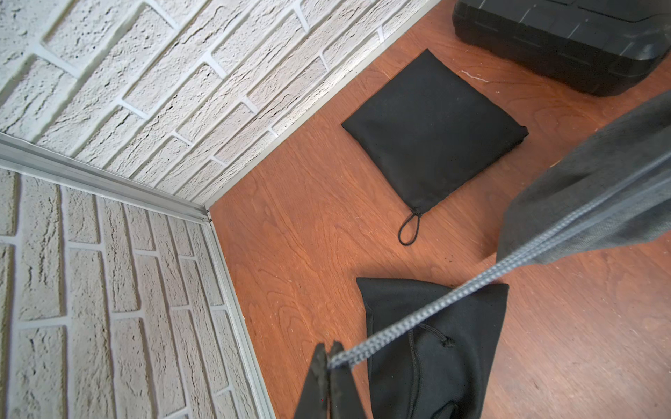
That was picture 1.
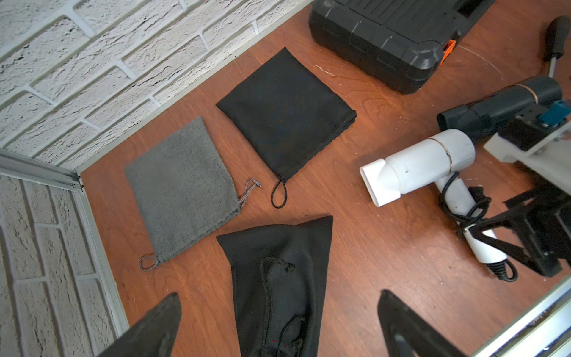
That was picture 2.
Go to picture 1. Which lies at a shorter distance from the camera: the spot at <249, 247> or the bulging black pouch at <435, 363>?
The bulging black pouch at <435, 363>.
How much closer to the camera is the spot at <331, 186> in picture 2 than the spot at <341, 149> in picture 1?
11.2 centimeters.
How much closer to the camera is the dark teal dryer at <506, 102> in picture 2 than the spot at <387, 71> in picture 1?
18.4 centimeters.
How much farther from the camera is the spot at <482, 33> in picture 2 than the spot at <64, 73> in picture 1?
9.4 centimeters.
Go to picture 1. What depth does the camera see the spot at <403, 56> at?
Around 49.6 centimeters.
